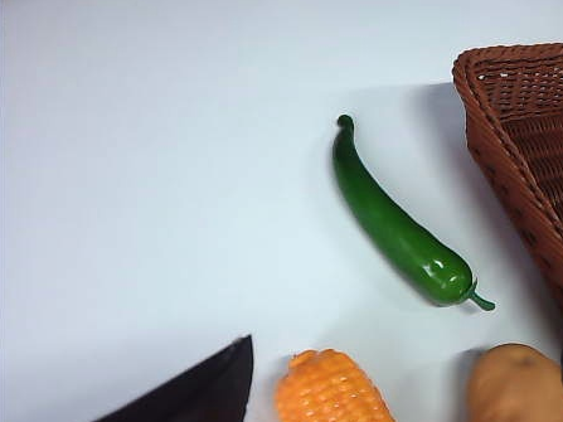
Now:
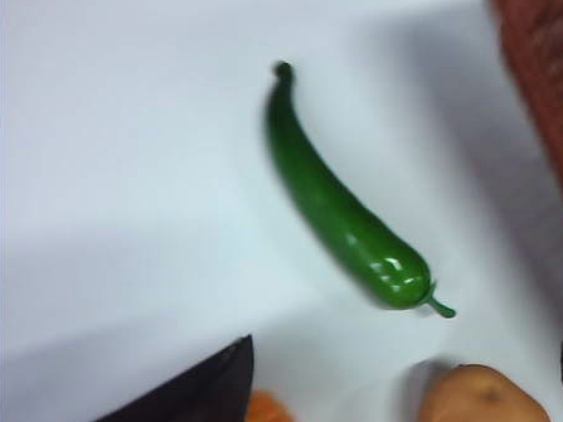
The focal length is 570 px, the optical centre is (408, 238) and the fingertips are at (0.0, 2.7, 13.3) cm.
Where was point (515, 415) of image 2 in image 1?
[546, 374]
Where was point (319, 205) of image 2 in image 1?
[376, 219]
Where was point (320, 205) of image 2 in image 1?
[377, 218]
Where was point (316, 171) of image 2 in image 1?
[374, 194]
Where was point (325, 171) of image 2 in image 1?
[381, 193]
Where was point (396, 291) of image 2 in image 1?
[443, 287]
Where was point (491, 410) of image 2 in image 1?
[526, 371]
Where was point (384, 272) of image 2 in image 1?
[434, 272]
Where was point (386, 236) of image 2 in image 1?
[433, 242]
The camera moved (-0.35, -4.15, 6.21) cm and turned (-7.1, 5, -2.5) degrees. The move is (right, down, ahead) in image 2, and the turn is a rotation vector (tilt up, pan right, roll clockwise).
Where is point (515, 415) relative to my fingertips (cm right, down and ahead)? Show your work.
Same point in image 1: (546, 374)
Lens distortion: small
With the camera's turn undone = (546, 374) rotated by (7.1, -5, 2.5) degrees = (488, 304)
Shift in y = 304 - 415 = -111 px
Pixels from centre = 304 - 238 = 66 px
Depth = (focal length * move down - pixels from centre * move ahead) / shift = (570 * (-4.15) - 66 * 6.21) / (-111) = (-2365.5 - 409.86) / (-111) = -2775.36 / (-111) = 25.0 cm
Right of the camera = (x - centre x) * depth / focal length = (515 - 408) * 25.0 / 570 = 4.7 cm
Down from the camera = (y - centre y) * depth / focal length = (415 - 238) * 25.0 / 570 = 7.8 cm
From the fingertips = (right, down, depth) - fingertips = (4.7, 7.8, 25.0) - (0.0, 2.7, 13.3) = (4.7, 5.1, 11.7) cm
Between the fingers? no
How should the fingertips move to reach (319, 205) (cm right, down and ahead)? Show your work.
Same point in image 1: (376, 219)
Lens distortion: small
With the camera's turn undone = (376, 219) rotated by (7.1, -5, 2.5) degrees = (327, 145)
Shift in y = 145 - 205 = -60 px
Pixels from centre = 145 - 238 = -93 px
Depth = (focal length * move down - pixels from centre * move ahead) / shift = (570 * (-4.15) - (-93) * 6.21) / (-60) = (-2365.5 - (-577.53)) / (-60) = -1787.97 / (-60) = 29.8 cm
Right of the camera = (x - centre x) * depth / focal length = (319 - 408) * 29.8 / 570 = -4.7 cm
Down from the camera = (y - centre y) * depth / focal length = (205 - 238) * 29.8 / 570 = -1.7 cm
From the fingertips = (right, down, depth) - fingertips = (-4.7, -1.7, 29.8) - (0.0, 2.7, 13.3) = (-4.7, -4.4, 16.5) cm
Between the fingers? no
